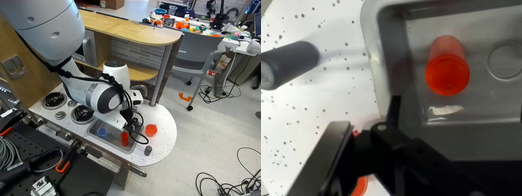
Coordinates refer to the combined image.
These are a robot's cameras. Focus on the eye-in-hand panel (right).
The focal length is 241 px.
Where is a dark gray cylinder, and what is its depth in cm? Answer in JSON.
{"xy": [283, 64], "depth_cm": 17.8}
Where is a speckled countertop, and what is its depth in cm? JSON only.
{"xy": [340, 100], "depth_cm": 23.3}
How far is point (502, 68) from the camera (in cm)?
26.0
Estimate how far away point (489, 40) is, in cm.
25.2
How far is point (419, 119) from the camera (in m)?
0.28
